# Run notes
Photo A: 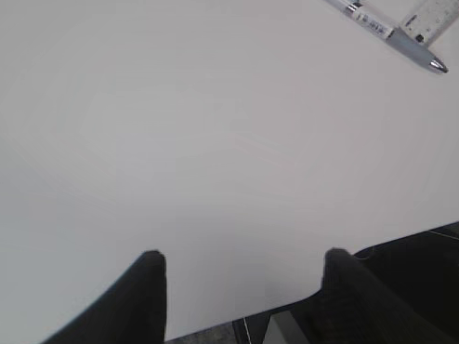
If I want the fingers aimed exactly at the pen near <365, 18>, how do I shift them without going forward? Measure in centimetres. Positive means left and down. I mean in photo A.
-9.9, -4.9
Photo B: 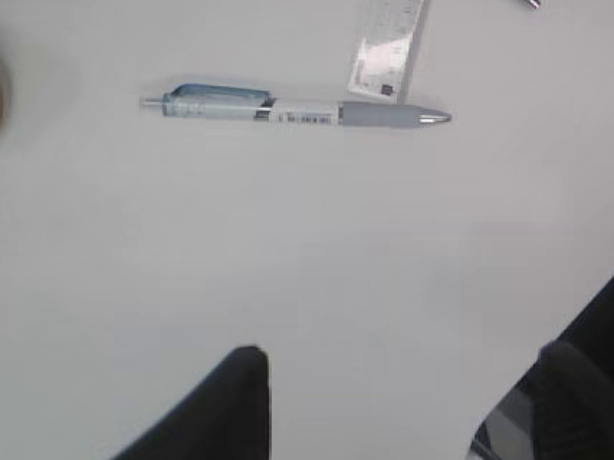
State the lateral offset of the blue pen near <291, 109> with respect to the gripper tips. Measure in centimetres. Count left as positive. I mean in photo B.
+5.2
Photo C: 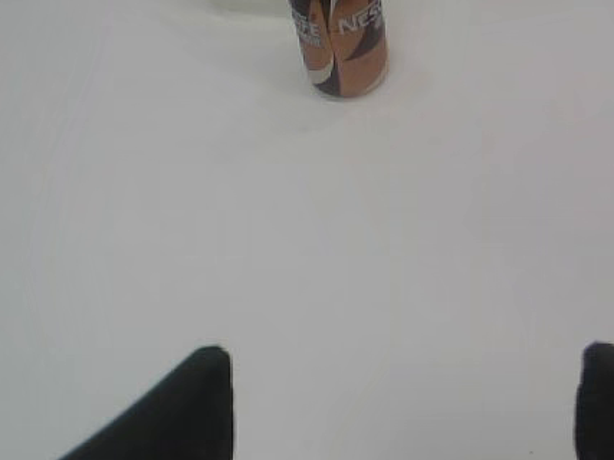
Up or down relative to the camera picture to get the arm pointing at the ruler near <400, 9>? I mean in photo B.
up
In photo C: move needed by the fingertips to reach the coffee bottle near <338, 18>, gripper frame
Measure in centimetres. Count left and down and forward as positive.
+3.6, -2.7, +34.1
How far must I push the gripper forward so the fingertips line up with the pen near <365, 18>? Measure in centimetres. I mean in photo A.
28.2
